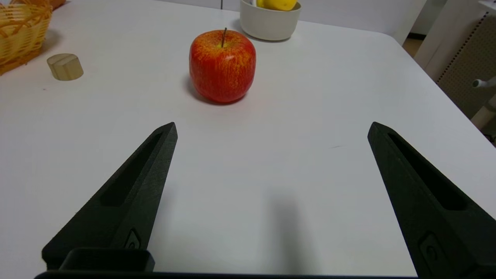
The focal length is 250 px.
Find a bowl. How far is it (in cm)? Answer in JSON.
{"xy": [269, 23], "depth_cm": 44.0}
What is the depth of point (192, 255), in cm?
17.6
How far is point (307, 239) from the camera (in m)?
0.193
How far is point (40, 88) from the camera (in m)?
0.293
